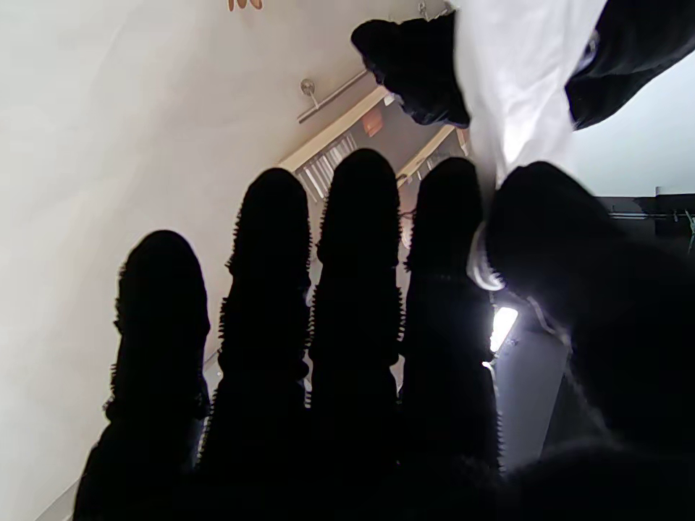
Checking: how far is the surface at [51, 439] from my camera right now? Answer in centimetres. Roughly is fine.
The camera is 58cm from the surface at [51, 439].
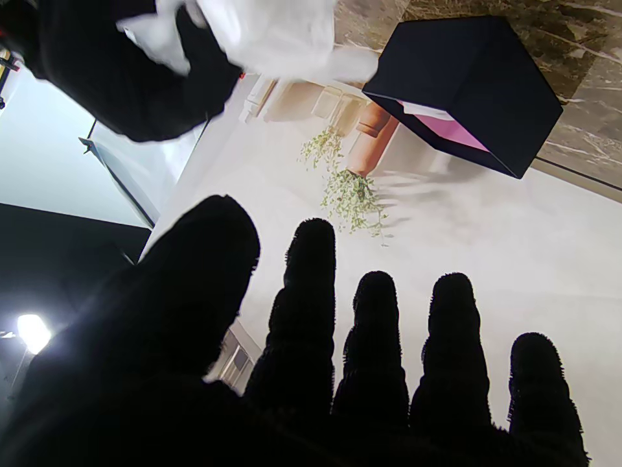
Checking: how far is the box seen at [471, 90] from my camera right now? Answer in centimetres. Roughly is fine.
The camera is 25cm from the box seen at [471, 90].
